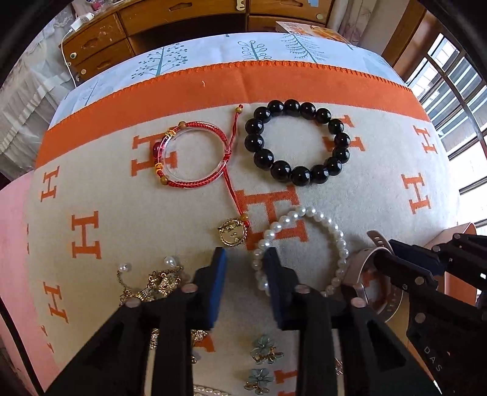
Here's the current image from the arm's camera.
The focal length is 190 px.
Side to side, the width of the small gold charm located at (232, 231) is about 2.0 centimetres.
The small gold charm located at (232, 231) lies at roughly 13.0 centimetres from the camera.
